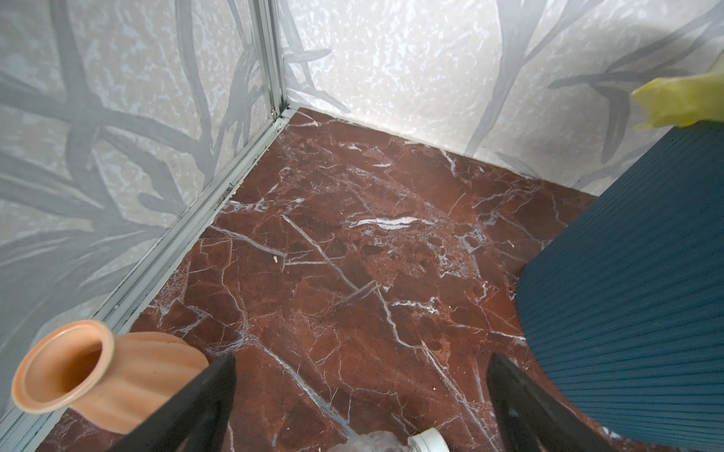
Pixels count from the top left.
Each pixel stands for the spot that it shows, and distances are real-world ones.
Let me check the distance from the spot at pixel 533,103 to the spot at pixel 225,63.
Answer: 476 mm
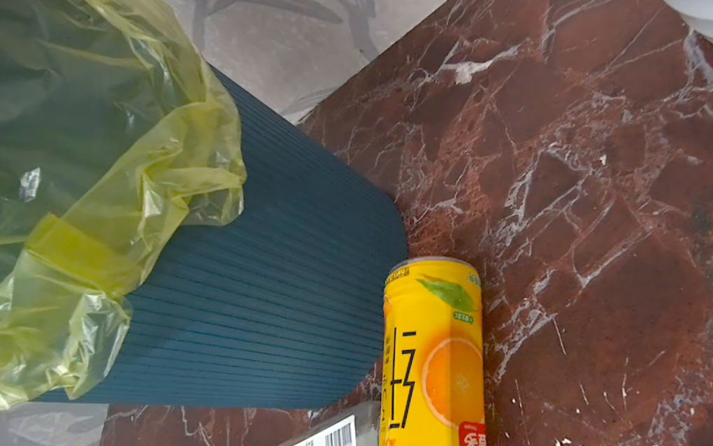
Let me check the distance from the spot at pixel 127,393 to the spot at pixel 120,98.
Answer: 157 mm
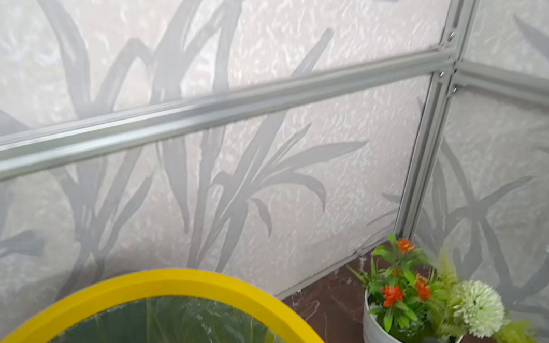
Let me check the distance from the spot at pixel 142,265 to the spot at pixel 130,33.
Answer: 295 mm
